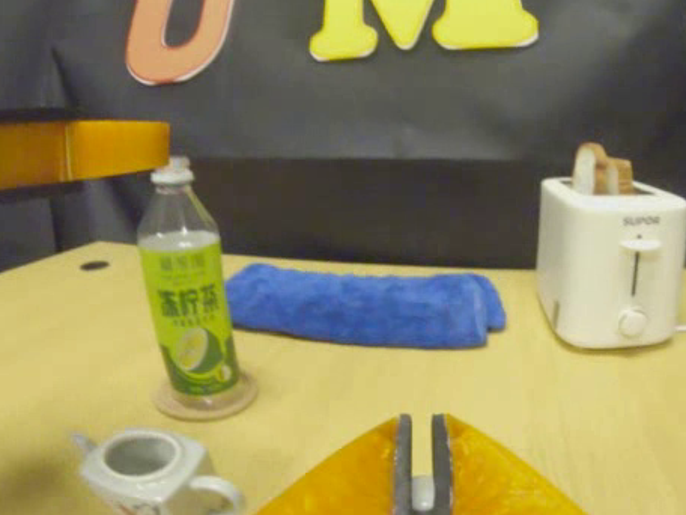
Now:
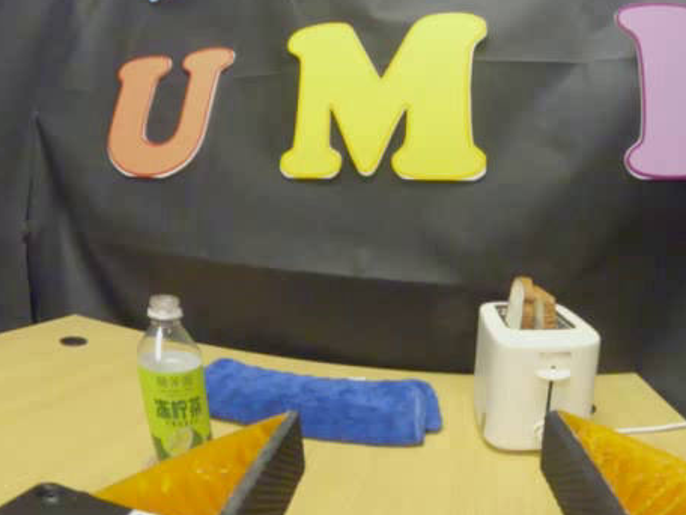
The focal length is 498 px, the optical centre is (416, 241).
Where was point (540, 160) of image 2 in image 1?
[597, 22]
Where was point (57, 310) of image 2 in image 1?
[81, 239]
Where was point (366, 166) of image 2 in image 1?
[405, 39]
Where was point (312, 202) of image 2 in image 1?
[347, 84]
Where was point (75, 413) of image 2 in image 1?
[91, 331]
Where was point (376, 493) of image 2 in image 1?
[438, 395]
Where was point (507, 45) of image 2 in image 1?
out of view
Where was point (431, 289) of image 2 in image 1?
[485, 170]
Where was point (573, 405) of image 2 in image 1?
[663, 286]
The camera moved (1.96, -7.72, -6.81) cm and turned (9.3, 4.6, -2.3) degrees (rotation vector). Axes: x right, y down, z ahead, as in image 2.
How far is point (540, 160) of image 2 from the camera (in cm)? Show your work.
In image 1: (597, 22)
Lens distortion: too large to triangulate
Depth ≈ 68.5 cm
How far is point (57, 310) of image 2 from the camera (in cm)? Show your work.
In image 1: (81, 239)
Lens distortion: too large to triangulate
Depth ≈ 94.8 cm
